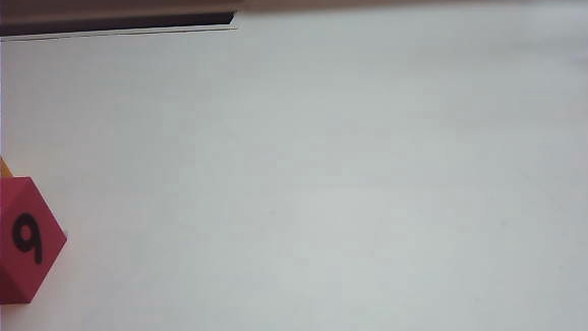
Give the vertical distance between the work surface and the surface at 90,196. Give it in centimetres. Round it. about 0 cm
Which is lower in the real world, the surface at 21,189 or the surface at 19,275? the surface at 19,275
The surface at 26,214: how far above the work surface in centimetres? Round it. about 4 cm
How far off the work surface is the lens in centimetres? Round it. about 20 cm
